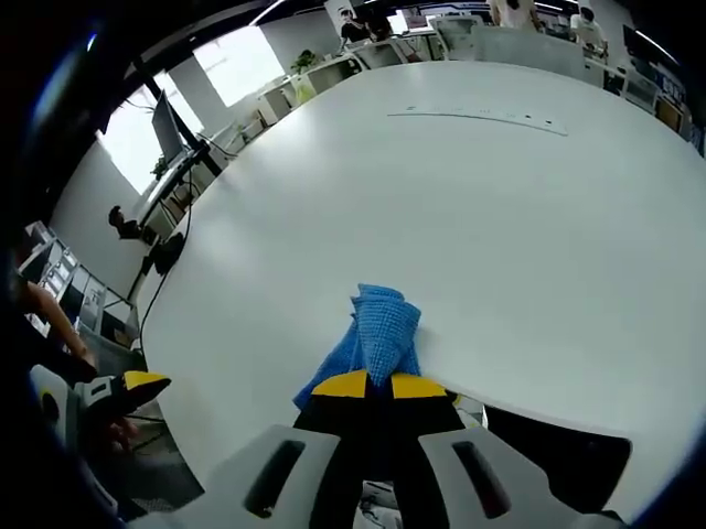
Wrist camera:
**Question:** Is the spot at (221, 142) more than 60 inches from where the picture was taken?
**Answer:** Yes

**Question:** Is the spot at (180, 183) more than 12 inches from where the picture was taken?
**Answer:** Yes

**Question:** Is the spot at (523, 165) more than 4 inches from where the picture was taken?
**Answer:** Yes

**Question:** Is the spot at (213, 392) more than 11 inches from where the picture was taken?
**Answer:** No

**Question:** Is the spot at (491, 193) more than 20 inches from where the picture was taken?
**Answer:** No

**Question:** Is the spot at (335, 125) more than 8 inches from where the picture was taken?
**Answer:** Yes

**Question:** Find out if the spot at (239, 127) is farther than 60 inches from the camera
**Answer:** Yes

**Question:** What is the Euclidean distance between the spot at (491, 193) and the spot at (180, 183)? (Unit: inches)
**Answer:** 43.9 inches

